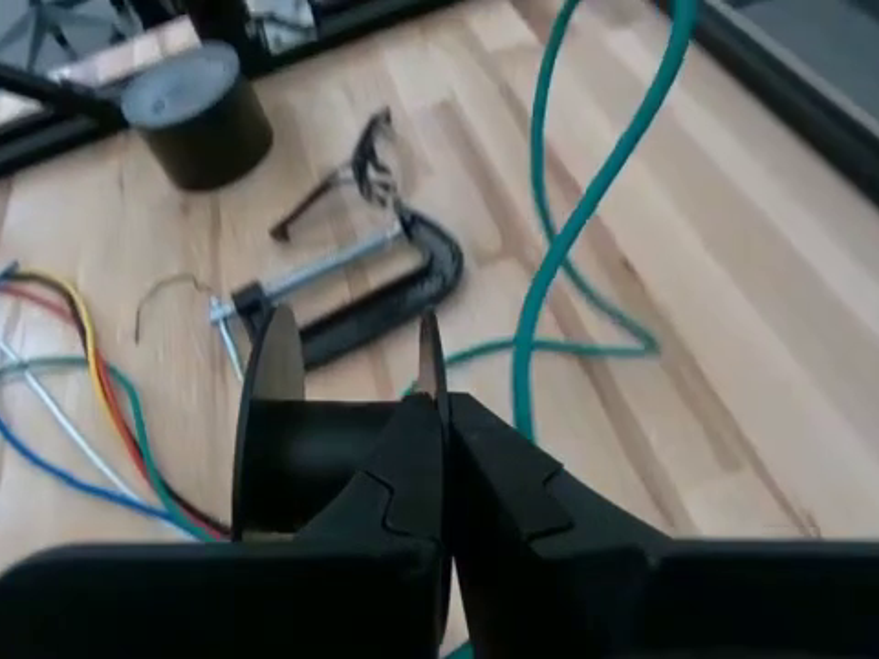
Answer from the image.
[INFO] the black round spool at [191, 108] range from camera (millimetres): 459
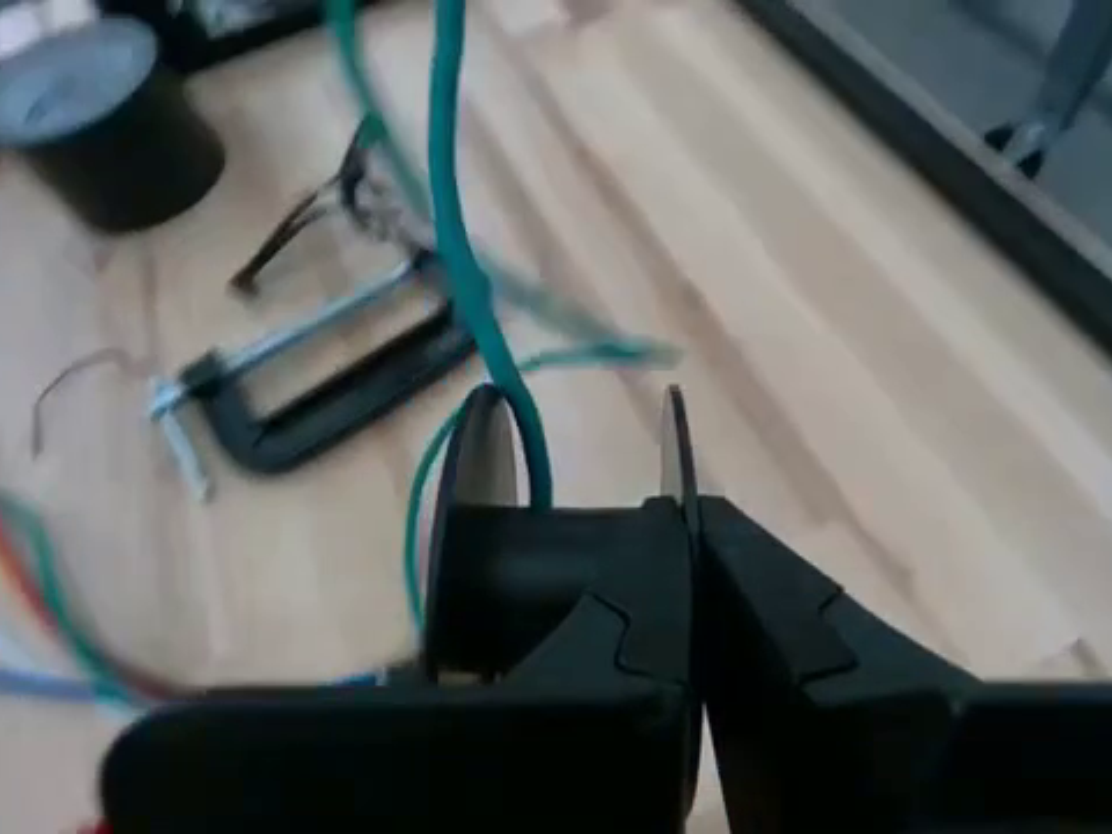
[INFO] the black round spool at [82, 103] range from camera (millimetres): 407
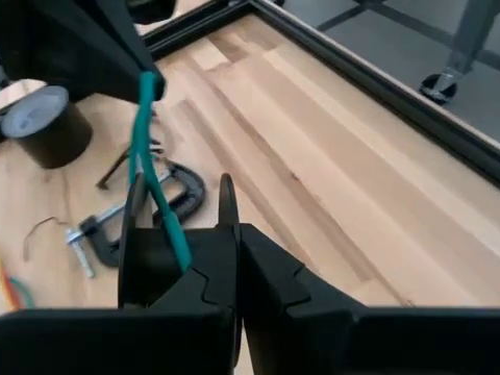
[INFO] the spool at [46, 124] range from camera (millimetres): 459
